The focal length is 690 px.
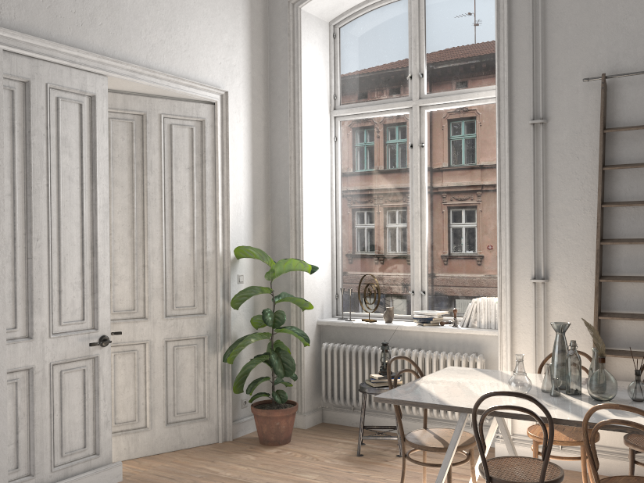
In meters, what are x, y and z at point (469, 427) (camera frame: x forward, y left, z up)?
(5.59, -1.20, -1.51)

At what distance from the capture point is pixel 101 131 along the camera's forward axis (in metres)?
4.84

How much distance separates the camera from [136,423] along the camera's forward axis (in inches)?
213

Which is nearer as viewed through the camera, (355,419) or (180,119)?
(180,119)

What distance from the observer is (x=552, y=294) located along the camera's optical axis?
4964 mm

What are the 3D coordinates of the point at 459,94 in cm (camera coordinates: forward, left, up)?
(588, -117, 126)

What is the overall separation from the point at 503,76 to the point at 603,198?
1180 mm

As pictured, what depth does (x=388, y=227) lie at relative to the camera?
628 centimetres

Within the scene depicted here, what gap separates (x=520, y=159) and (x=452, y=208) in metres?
0.96

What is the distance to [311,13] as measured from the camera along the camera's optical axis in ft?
20.7

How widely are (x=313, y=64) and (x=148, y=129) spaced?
5.60ft

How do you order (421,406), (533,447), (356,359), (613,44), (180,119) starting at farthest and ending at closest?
(356,359) > (180,119) > (613,44) > (533,447) > (421,406)

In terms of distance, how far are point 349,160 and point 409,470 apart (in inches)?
114

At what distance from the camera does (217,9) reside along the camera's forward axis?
19.1 feet

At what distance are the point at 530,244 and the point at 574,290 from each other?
1.51 feet

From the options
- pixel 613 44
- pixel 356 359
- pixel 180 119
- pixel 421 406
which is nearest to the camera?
pixel 421 406

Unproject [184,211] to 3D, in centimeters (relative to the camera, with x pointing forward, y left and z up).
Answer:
(565, 110, 24)

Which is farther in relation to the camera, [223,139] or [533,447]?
[223,139]

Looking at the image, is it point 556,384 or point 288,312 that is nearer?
point 556,384

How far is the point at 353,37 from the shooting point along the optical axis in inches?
255

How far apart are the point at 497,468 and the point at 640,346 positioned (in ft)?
5.54

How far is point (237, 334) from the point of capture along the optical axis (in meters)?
5.97

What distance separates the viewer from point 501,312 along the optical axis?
517 cm
